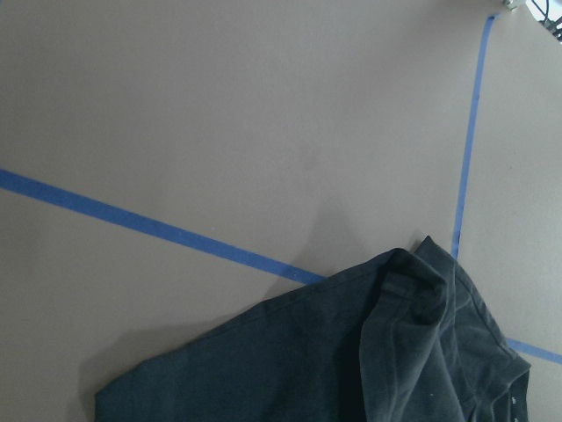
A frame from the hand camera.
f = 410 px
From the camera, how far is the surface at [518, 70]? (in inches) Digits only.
18.7
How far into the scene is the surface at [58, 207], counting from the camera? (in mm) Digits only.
230
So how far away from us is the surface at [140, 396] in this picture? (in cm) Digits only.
23.6
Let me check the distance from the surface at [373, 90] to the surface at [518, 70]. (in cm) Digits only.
23.7
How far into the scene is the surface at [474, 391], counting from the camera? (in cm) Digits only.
37.3
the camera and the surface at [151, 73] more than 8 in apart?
yes
